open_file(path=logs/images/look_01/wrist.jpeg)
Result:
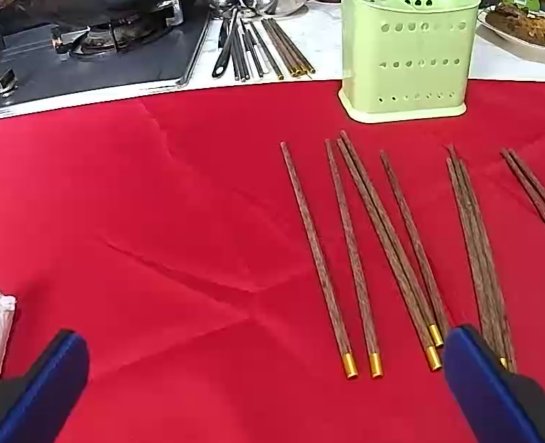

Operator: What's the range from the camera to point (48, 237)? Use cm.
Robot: 36.4
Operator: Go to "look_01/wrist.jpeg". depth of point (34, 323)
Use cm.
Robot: 29.7
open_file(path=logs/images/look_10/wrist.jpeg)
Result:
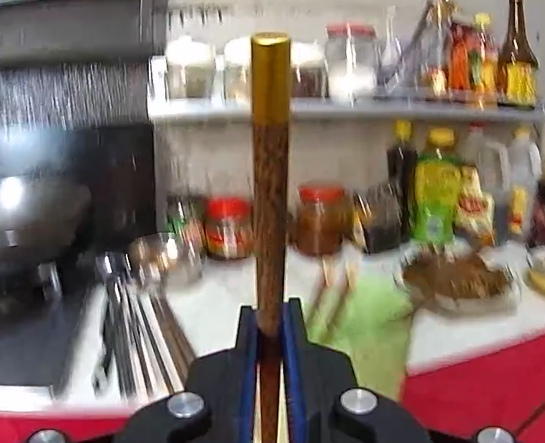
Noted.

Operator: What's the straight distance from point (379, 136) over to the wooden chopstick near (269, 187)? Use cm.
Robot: 82.1
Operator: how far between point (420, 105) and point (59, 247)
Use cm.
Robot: 62.1
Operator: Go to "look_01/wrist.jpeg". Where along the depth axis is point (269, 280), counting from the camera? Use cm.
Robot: 31.7
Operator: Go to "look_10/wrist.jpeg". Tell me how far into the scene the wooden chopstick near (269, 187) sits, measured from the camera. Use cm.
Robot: 8.4
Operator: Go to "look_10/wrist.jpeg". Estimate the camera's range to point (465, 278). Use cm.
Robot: 65.5
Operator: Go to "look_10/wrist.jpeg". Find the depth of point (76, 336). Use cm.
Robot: 53.6
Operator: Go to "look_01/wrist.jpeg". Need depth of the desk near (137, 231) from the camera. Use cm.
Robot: 36.2
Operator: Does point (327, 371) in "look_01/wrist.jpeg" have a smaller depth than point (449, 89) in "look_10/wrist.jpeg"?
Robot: Yes.
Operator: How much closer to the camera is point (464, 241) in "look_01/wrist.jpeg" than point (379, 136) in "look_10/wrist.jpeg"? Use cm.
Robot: 53.0
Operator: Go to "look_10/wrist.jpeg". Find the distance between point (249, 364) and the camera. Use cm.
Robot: 9.4
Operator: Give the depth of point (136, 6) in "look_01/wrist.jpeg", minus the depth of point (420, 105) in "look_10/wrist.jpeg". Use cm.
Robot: -11.6
